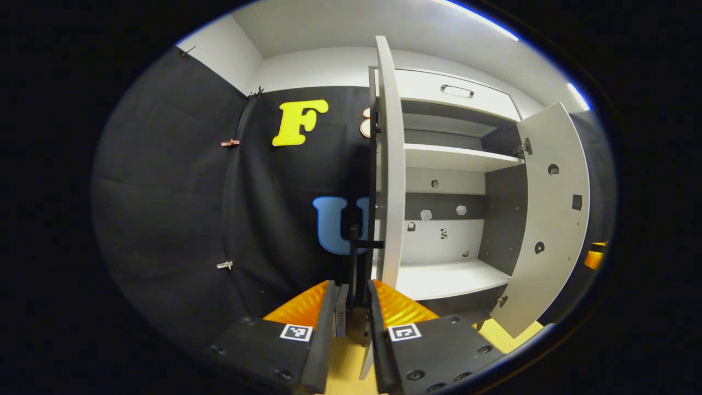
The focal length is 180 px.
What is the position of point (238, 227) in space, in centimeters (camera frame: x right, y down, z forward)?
(-46.9, 13.1, 62.3)

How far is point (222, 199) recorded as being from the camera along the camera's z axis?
61.8 cm

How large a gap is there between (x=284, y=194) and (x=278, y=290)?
478 mm

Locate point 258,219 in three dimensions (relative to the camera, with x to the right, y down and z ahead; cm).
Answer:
(-36.2, 8.3, 62.0)

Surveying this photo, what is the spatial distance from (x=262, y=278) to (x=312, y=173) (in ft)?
1.839

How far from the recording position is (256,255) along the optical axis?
62.7cm

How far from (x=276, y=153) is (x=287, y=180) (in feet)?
0.432

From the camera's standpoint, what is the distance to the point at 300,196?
59.8cm

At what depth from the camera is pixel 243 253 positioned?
0.630 metres

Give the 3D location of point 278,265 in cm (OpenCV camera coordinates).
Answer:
(-28.9, 29.6, 62.2)

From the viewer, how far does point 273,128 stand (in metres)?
0.602

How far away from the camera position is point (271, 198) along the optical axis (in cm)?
61.1

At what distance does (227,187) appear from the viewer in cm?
61.1

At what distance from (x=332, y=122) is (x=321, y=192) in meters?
0.293

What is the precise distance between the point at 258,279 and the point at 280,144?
66.0 centimetres

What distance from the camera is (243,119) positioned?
606mm

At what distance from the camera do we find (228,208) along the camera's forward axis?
613 millimetres

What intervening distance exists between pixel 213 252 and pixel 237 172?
0.415 metres
